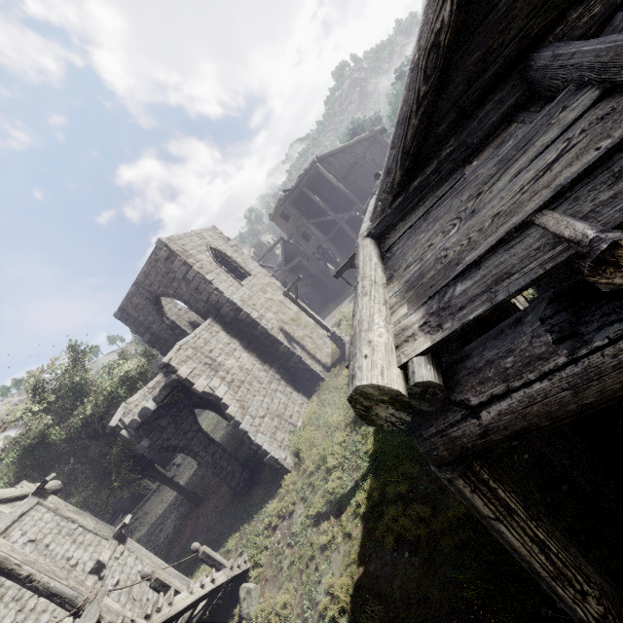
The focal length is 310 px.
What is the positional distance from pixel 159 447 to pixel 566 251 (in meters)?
15.3

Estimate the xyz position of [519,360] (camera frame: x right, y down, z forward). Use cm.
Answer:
(112, 26, 168)

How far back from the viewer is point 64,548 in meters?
9.23

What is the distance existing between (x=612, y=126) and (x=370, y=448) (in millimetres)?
10181

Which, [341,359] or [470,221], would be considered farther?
[341,359]

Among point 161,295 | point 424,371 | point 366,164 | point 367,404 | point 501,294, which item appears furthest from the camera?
point 366,164

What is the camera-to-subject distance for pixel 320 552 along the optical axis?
28.8 ft

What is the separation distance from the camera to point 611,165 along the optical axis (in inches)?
62.3

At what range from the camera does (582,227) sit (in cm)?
149

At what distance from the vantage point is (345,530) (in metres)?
8.63

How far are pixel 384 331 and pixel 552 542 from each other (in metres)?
1.93

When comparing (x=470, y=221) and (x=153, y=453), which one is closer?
(x=470, y=221)

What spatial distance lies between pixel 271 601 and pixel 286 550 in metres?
1.47

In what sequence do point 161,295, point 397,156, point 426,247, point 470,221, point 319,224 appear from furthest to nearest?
point 319,224
point 161,295
point 397,156
point 426,247
point 470,221

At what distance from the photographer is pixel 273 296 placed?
19859mm

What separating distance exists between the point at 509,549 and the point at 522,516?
377 mm

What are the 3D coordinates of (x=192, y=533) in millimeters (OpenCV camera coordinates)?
(-5981, 11157, 15625)

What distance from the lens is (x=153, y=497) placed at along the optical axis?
86.6 feet

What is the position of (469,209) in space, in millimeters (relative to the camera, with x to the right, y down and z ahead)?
(1209, -777, 2381)

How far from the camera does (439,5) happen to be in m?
2.57

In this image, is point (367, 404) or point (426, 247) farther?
point (426, 247)

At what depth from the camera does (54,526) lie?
9672 mm

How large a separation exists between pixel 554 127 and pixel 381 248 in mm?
1801
